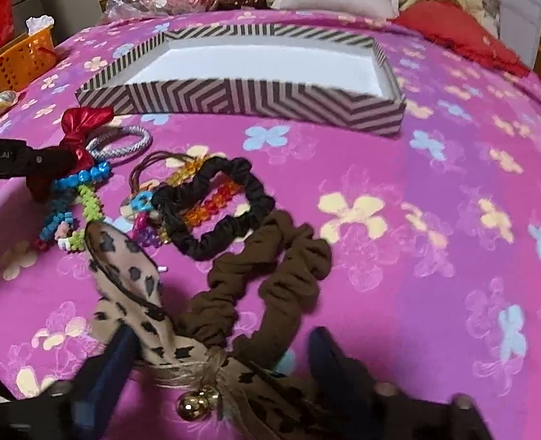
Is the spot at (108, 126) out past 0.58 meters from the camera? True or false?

False.

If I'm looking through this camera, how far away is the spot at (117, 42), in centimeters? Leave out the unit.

54.4

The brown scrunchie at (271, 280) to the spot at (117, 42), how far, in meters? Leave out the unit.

0.728

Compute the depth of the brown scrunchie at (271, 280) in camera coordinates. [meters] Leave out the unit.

0.124

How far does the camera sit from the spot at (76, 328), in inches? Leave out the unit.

4.8

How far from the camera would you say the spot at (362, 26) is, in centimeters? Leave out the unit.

50.1

